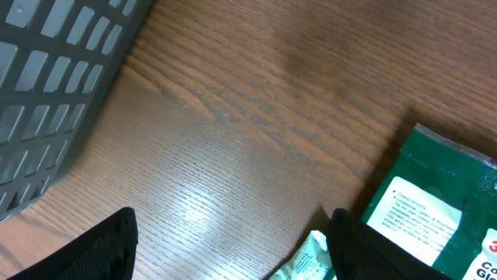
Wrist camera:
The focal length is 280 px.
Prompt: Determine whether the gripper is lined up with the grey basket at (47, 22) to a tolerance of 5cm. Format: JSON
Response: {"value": false}

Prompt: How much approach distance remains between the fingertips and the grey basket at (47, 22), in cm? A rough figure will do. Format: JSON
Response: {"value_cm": 9}

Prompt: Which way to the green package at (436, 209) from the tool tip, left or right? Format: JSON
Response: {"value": "right"}

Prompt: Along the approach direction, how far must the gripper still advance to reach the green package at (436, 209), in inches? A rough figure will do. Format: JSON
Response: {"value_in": 3}

